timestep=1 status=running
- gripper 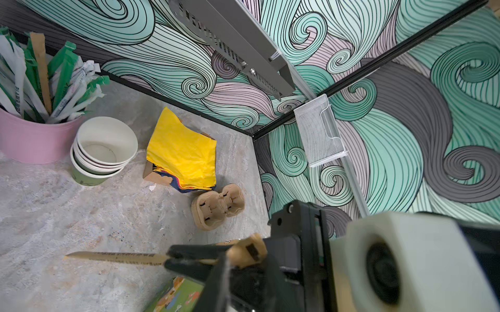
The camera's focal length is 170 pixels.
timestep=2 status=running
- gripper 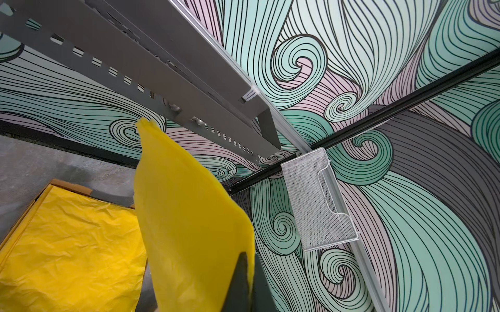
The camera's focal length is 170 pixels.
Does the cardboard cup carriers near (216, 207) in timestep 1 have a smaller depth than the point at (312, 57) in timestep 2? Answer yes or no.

no

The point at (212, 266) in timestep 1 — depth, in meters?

0.104

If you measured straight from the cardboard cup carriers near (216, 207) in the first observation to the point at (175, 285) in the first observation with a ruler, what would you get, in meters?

0.237

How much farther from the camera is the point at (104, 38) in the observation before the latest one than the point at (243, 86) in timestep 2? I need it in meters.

0.122

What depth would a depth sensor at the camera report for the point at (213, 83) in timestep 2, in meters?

0.328

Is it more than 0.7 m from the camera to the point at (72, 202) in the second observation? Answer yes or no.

no

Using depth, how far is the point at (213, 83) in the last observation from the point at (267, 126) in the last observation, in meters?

0.141

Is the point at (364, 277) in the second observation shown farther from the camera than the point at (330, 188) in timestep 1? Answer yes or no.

no

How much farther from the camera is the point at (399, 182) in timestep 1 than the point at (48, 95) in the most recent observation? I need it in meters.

0.310

